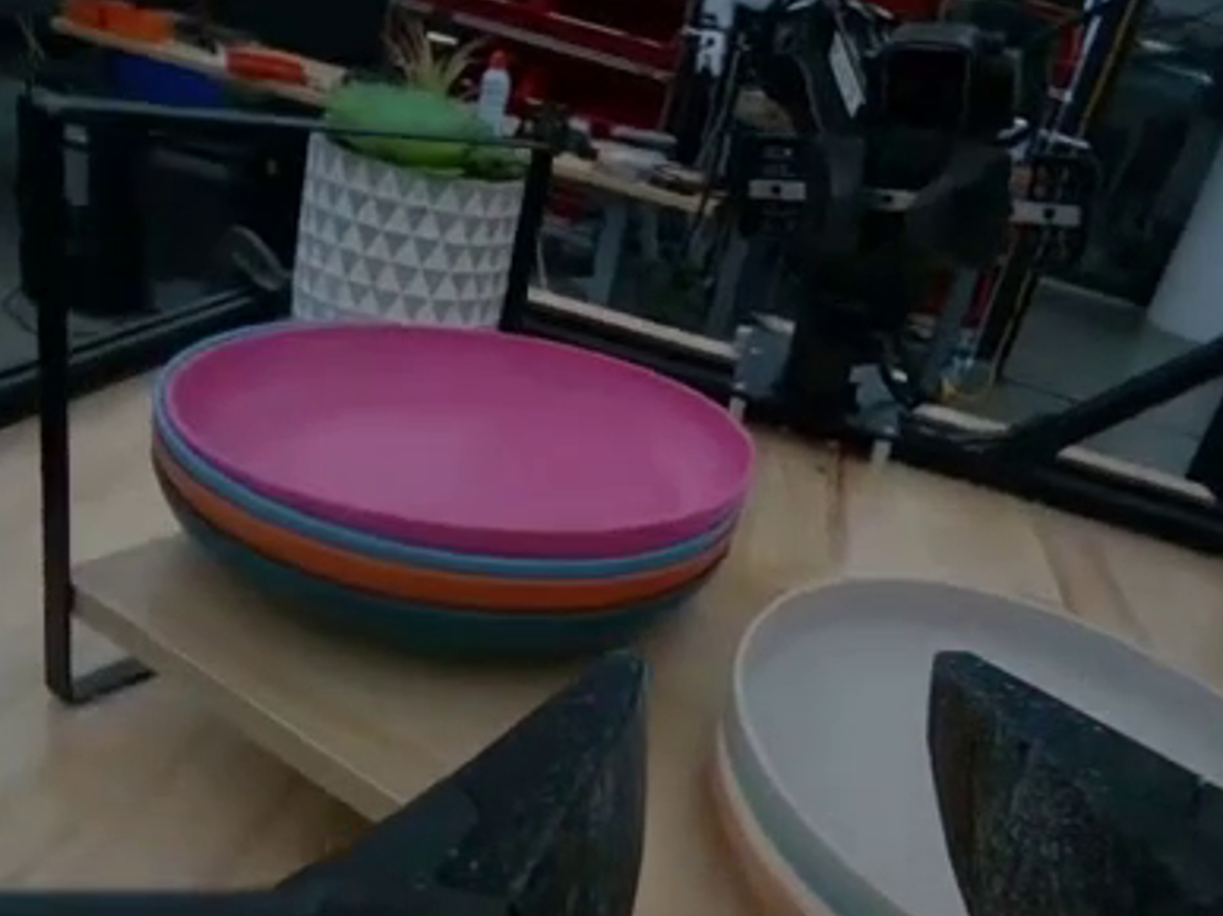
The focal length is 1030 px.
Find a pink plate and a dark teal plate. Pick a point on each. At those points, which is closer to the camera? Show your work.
Pink plate: at (462, 440), depth ≈ 38.1 cm
Dark teal plate: at (462, 633), depth ≈ 28.6 cm
Depths: 28.6 < 38.1
Closer to the camera: dark teal plate
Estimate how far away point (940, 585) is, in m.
0.355
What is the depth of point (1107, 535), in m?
0.731
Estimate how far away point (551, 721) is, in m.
0.087
